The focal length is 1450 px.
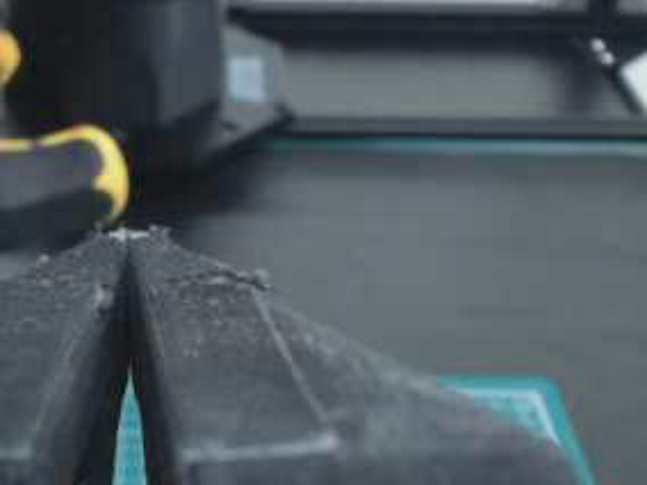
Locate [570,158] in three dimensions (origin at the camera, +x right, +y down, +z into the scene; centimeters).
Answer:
(13.6, -4.7, 82.3)

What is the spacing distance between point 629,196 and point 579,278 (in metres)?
0.094

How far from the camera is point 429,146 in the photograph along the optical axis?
0.818m

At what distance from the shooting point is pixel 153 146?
75.3 centimetres

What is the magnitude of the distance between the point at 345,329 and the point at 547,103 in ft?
0.929

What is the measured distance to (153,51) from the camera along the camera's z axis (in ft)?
2.453

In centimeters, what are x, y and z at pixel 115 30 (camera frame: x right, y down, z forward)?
(-10.6, -10.9, 73.6)

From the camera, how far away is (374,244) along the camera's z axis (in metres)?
0.727

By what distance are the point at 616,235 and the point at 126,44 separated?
10.54 inches

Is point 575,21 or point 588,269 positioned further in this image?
point 575,21

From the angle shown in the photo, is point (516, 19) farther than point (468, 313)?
Yes

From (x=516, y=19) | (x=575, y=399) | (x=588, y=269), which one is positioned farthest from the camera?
(x=516, y=19)

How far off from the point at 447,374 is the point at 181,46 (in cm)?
23.5

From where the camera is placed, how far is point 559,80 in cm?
91.8

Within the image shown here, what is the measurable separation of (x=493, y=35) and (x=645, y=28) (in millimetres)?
103

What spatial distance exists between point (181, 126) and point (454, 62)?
0.734 ft

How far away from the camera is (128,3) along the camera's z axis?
730 mm

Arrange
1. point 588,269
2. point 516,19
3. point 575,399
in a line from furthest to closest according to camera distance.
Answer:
1. point 516,19
2. point 588,269
3. point 575,399

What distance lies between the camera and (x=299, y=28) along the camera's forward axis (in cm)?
94.3

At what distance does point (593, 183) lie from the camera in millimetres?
802

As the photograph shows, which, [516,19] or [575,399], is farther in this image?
[516,19]

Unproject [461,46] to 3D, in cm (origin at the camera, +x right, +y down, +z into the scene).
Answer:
(8.8, -12.6, 94.7)

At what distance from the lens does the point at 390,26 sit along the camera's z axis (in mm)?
954
